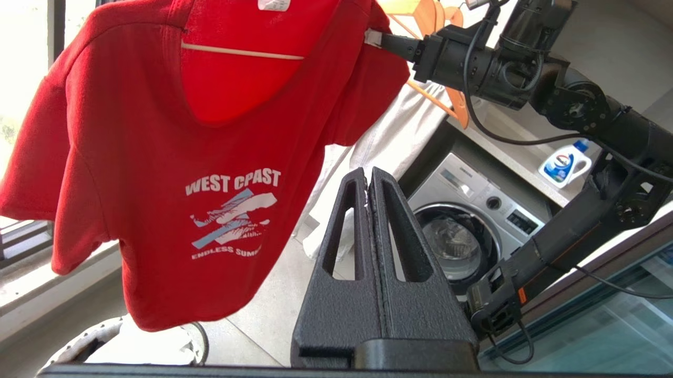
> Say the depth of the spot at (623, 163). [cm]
43.1cm
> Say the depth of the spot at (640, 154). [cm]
42.0cm
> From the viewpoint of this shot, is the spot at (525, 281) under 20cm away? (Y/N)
N
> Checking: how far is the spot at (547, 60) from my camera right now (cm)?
37.1cm
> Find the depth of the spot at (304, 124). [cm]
41.4cm
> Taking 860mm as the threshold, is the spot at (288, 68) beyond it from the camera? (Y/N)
N
